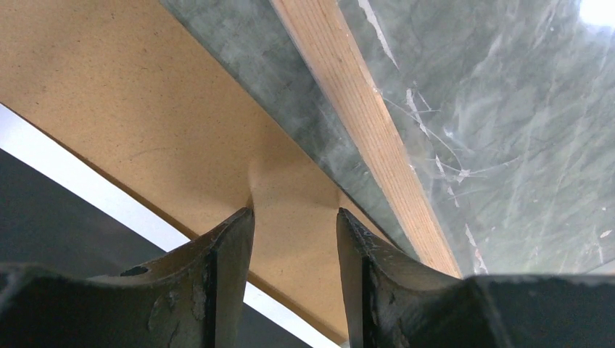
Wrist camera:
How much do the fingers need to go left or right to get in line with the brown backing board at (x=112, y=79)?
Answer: Centering the tool tip on the brown backing board at (x=112, y=79) calls for a sideways translation of 6.5 cm left.
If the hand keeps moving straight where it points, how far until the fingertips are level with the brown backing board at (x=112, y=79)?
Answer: Along the gripper's pointing direction, the brown backing board at (x=112, y=79) lies ahead of the fingertips by 1.8 cm.
